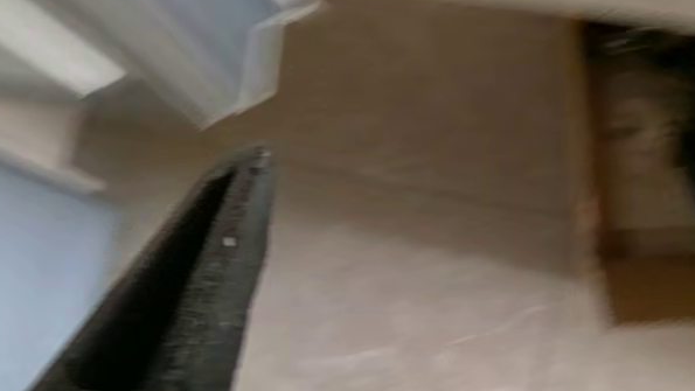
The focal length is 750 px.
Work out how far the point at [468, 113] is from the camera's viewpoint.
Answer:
Roughly 1173 millimeters.
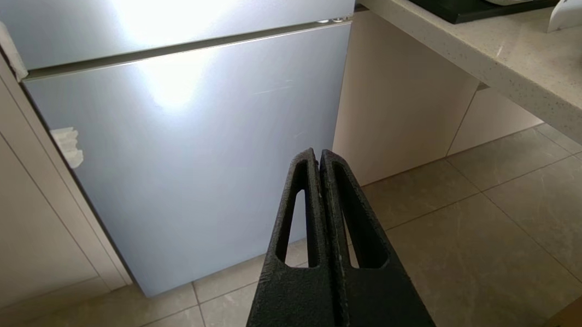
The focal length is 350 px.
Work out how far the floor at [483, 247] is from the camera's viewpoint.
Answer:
Roughly 1253 millimeters.
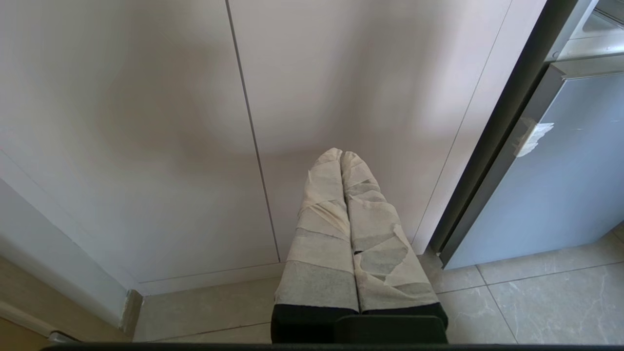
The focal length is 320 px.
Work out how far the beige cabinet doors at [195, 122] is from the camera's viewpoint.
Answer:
Roughly 590 millimeters.
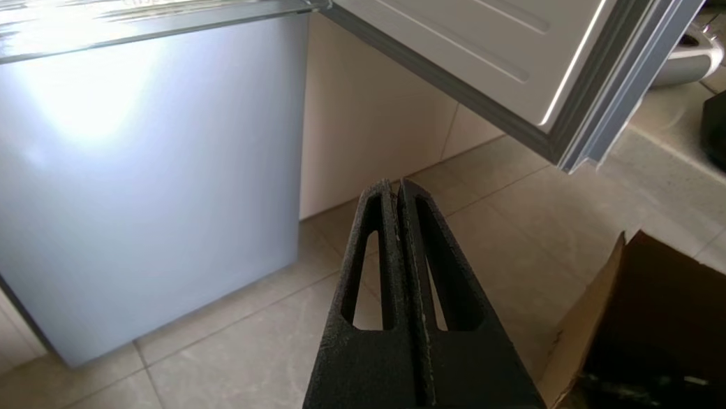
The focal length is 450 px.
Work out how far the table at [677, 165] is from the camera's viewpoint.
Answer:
Roughly 484 millimeters.
